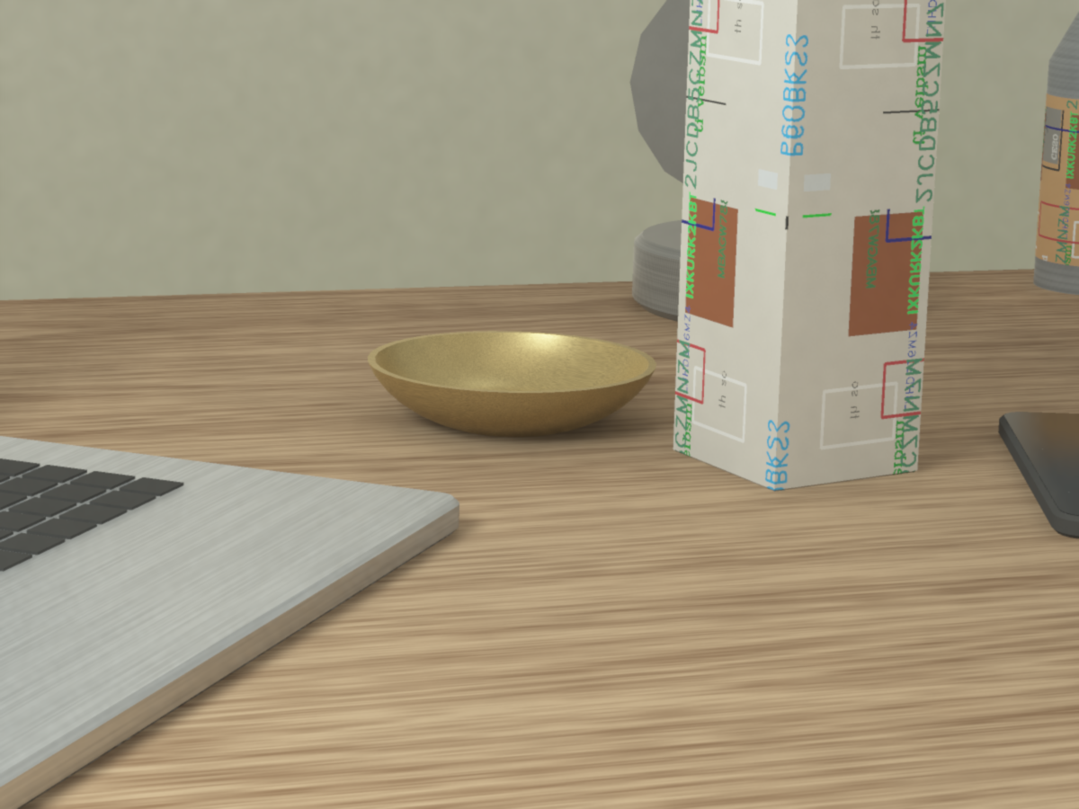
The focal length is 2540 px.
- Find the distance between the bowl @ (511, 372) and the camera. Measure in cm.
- ~105.8 cm
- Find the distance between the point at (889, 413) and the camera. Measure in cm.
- ~94.2 cm
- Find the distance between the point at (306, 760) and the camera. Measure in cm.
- ~65.3 cm
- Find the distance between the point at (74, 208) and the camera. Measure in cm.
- ~357.0 cm
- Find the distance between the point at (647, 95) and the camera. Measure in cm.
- ~121.6 cm
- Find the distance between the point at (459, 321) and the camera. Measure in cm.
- ~121.3 cm
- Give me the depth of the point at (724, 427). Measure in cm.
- ~94.6 cm
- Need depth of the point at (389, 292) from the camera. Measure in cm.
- ~128.0 cm
